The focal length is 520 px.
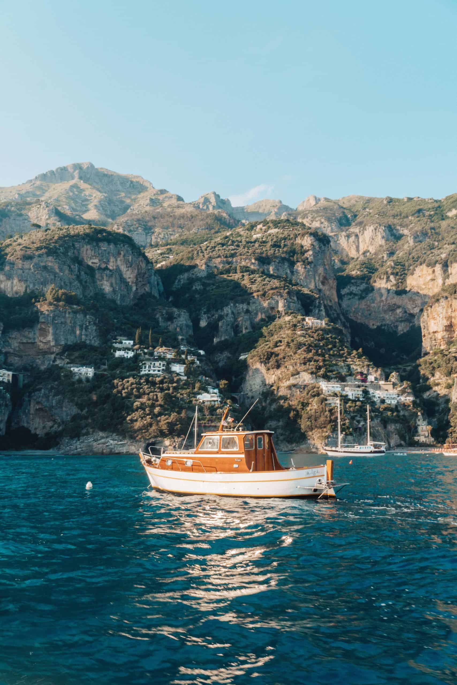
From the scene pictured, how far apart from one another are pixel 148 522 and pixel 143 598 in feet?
39.6

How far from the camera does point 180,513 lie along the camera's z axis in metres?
30.3

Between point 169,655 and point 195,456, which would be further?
point 195,456

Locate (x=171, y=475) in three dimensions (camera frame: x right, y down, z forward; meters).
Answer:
(-4.22, 9.87, 38.59)

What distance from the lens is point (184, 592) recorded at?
16141 millimetres

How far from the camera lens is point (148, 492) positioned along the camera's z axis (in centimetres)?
4053

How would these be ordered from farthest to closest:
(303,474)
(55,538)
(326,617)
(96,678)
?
(303,474) → (55,538) → (326,617) → (96,678)

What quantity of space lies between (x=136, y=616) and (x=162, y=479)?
25.9 meters

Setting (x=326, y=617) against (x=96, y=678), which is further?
(x=326, y=617)

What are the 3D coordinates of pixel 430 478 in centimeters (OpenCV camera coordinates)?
(2018, 1354, 5178)

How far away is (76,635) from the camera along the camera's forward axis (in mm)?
12883

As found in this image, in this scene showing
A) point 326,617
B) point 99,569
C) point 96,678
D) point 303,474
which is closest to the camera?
point 96,678

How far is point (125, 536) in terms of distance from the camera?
24047 mm

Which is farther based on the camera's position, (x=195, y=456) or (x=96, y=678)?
(x=195, y=456)

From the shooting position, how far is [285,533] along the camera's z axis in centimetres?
2472

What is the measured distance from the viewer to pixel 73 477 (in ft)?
179

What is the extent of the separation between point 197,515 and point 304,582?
13.0m

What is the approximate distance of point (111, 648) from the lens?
12.1 meters

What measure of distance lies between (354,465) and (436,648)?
211 ft

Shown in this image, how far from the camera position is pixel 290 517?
94.1 feet

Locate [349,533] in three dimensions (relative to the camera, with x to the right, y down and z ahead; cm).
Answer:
(569, 903, 2445)

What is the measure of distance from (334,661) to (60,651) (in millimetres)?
6256

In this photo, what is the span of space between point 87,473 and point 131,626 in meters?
49.5
